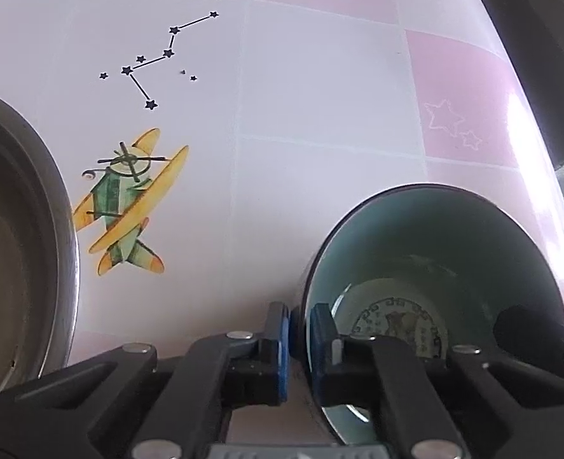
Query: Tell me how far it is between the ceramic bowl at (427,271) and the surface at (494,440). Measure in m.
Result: 0.121 meters.
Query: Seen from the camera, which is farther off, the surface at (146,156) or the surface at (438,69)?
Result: The surface at (438,69).
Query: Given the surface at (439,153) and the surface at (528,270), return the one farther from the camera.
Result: The surface at (439,153).
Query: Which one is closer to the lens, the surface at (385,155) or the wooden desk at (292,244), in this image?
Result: No wooden desk visible.
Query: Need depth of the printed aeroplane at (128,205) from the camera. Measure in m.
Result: 0.207 meters.
